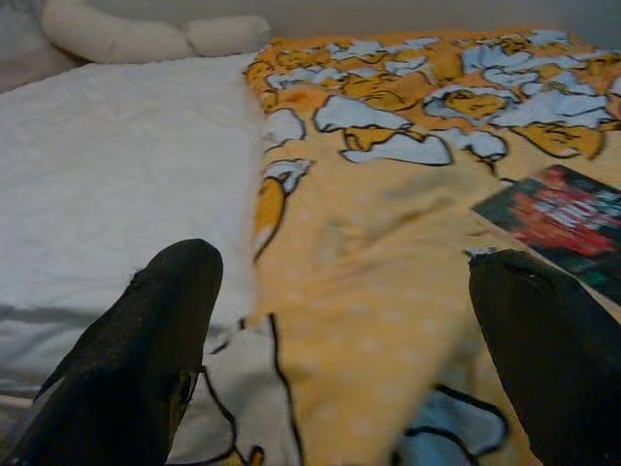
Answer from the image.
(1) Estimate the camera's range to the spot at (325, 251). Answer in inches. Roughly is fine.
Solution: about 14 inches
(2) Check if the spot at (419, 306) is closer to camera than the spot at (284, 153).
Solution: yes
(3) How far away from the viewer does the spot at (312, 410) sit, in inches? Roughly is fine.
Solution: about 11 inches
(4) Is the spot at (512, 341) nearer the camera than the spot at (440, 49), or is it the reverse?
Solution: the spot at (512, 341)
(5) From the camera, how far is the spot at (368, 53), in inches? Roughly is fine.
Solution: about 43 inches
